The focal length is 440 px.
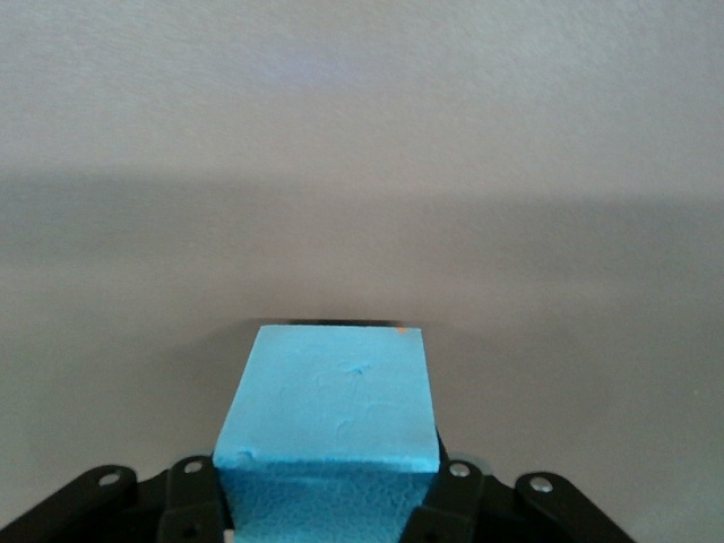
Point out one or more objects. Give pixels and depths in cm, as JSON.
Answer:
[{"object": "light blue block", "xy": [329, 411], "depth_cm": 12.6}]

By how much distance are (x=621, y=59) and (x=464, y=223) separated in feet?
0.232

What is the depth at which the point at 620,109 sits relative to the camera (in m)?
0.143

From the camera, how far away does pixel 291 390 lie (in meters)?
0.132

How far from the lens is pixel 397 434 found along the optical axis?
120 millimetres

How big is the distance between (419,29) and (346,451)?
0.126m

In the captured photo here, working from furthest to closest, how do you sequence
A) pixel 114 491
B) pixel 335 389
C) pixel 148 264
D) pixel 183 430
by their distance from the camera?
pixel 183 430 → pixel 148 264 → pixel 335 389 → pixel 114 491

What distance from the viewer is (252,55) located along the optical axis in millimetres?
136

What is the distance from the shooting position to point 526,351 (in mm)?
175

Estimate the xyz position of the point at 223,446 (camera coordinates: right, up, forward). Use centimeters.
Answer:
(-3.7, -4.5, 11.4)

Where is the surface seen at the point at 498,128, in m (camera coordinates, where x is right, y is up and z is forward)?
(0.044, 0.049, 0.145)

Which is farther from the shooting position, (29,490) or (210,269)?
(29,490)

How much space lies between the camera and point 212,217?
153mm

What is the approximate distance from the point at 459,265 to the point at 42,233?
0.150 m

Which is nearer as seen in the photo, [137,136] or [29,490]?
[137,136]

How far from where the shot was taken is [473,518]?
8.9cm

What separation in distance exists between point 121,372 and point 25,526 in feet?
0.292

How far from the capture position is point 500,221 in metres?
0.156
